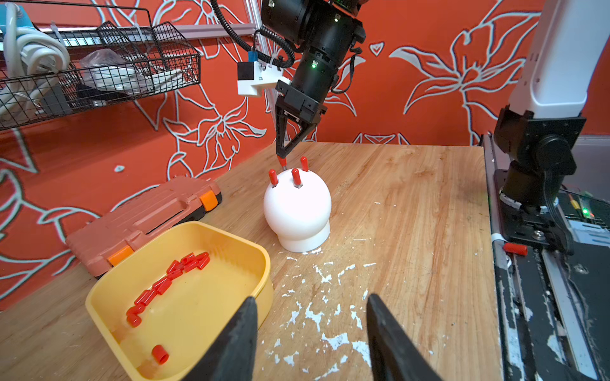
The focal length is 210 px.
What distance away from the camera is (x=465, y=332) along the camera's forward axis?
0.23 metres

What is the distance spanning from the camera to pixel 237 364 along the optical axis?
0.254ft

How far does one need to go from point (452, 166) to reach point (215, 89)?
75.0cm

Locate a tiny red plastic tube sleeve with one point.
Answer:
(281,161)

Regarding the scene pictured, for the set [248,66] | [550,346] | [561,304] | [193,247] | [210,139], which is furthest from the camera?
[210,139]

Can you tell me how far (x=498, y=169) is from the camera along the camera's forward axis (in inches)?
17.64

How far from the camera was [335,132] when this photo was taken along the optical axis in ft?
2.83

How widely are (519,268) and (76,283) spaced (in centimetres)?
74.3

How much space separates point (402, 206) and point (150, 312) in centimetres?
45.6

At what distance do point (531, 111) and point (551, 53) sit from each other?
0.06m

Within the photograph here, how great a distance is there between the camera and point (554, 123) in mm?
257

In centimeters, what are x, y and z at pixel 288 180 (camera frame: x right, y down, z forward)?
(-3.2, -0.6, 34.5)

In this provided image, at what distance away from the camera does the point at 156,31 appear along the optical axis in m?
0.55

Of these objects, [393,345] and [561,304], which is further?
[561,304]

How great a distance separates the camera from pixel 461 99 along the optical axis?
1.975 feet

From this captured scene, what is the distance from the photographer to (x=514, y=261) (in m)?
0.29

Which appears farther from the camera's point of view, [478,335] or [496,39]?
[496,39]

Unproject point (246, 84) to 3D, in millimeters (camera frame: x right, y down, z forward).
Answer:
(-100, -151, 345)
